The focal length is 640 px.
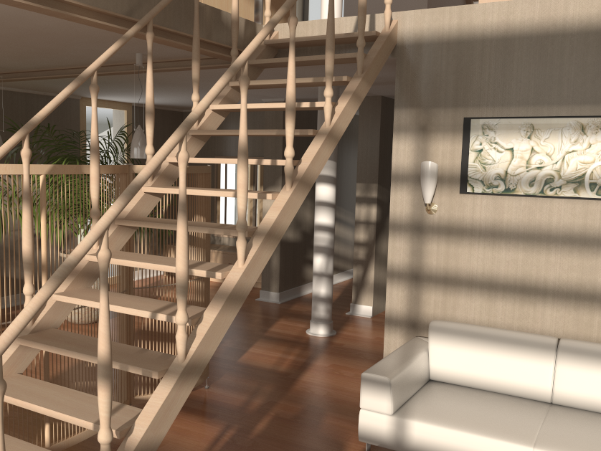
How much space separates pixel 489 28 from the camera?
13.2 ft

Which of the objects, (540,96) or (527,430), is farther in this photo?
(540,96)

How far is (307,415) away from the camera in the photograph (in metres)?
4.24

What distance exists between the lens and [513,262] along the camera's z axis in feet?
13.3

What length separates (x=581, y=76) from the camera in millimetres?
3800

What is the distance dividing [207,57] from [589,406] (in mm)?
3546

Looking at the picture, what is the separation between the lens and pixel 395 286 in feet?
14.6

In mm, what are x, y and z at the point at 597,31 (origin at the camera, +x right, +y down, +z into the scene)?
(1713, -1119, 3743)

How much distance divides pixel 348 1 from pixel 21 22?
5.38m

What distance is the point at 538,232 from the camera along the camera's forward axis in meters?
3.98

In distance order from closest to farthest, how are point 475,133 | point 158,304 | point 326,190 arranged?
1. point 158,304
2. point 475,133
3. point 326,190

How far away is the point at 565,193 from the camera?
388 centimetres

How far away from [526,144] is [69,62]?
3.76 metres

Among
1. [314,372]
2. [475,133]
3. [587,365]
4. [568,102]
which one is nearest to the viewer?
[587,365]

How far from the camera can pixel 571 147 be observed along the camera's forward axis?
12.6 ft

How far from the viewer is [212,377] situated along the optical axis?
194 inches

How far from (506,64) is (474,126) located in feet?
1.36

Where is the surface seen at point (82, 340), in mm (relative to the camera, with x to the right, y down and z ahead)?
(-1004, 529, 2899)

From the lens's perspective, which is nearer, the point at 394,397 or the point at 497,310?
the point at 394,397

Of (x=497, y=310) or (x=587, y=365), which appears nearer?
(x=587, y=365)

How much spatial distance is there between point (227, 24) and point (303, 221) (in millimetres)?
3856

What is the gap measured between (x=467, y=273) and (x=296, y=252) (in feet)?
12.7

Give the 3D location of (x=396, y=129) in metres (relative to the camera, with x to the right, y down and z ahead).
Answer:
(0.66, -0.65, 4.36)
